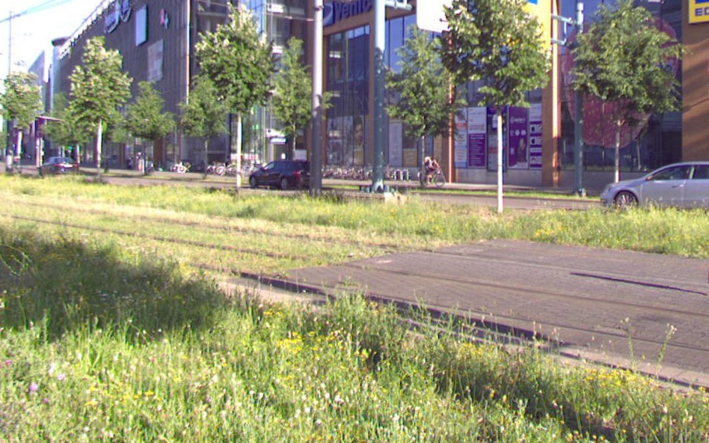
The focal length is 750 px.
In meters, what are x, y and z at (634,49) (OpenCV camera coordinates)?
(10.51, -6.21, 26.74)

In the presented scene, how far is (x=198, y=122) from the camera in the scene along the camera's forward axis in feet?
162

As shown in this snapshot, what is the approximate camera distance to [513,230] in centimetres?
1516

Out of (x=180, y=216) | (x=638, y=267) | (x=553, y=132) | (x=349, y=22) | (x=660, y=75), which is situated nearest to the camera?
(x=638, y=267)

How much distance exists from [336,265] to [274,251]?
2431mm

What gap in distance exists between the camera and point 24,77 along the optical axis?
4216cm

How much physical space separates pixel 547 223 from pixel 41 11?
604 inches

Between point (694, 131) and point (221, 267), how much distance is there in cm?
2701

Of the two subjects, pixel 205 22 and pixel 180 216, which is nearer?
pixel 180 216

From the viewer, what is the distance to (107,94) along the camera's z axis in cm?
3338

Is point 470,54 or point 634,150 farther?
point 634,150

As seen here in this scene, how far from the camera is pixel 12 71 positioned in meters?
45.0

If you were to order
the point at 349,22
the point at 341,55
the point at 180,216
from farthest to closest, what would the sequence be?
the point at 341,55
the point at 349,22
the point at 180,216

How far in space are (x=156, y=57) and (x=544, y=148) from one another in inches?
2042

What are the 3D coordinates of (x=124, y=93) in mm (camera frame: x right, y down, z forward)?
(-10329, -5684, 34345)

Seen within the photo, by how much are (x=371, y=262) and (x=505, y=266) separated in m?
2.03

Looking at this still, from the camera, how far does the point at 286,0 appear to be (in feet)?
203

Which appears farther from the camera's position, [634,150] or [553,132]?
[553,132]

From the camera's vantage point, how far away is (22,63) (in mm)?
41994

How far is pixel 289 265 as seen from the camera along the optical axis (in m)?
11.3

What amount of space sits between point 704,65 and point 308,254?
25537 millimetres

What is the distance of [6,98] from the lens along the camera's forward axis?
4169 cm

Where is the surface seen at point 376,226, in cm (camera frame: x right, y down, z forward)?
(53, 10, 1695)
